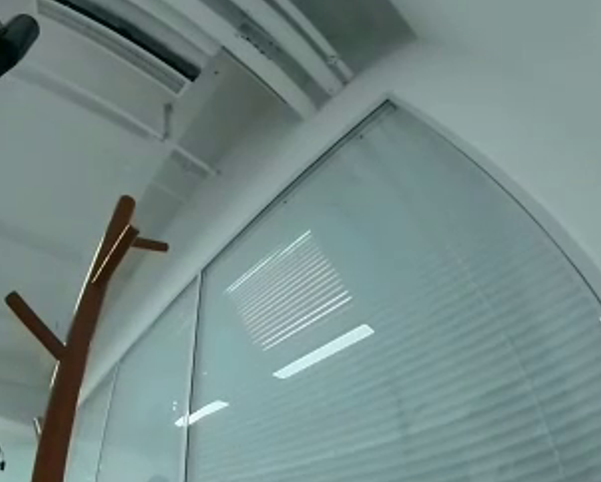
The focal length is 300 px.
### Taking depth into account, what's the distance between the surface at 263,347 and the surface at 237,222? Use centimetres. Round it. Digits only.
61

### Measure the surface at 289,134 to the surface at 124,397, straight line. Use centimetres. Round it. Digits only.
147

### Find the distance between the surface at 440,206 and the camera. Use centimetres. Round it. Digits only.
63

